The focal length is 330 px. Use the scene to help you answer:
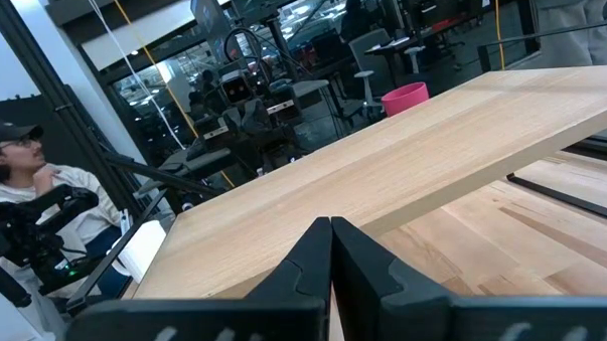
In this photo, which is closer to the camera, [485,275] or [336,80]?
[485,275]

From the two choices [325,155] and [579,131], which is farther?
[325,155]

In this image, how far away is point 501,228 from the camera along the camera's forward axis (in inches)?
13.92

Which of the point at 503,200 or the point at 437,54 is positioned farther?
the point at 437,54

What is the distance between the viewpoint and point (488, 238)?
34.7 cm

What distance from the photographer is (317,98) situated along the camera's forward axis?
3.981 ft

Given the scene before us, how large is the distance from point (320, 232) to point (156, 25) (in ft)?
13.588

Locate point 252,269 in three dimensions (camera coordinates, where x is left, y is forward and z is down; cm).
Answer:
(3.0, 19.1, 5.8)

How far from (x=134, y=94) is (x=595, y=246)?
423.3cm

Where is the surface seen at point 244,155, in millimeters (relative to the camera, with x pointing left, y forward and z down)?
(220, 1213, -56)

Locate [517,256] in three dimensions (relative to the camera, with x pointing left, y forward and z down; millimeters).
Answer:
(-206, 310, 82)

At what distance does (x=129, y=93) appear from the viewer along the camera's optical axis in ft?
12.320

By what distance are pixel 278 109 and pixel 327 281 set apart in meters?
0.575

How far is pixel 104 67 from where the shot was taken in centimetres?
362.2

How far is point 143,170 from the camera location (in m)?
0.737

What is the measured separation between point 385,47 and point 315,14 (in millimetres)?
1500

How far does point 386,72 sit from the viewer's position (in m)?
3.411

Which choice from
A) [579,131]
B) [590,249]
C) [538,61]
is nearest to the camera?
[579,131]

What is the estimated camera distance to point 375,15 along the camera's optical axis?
11.860ft

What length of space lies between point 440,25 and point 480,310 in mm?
2612

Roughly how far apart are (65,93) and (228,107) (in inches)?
14.24

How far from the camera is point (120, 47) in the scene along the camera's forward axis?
3.557 metres

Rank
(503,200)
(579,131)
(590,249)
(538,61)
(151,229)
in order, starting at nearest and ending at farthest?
(579,131)
(590,249)
(503,200)
(151,229)
(538,61)
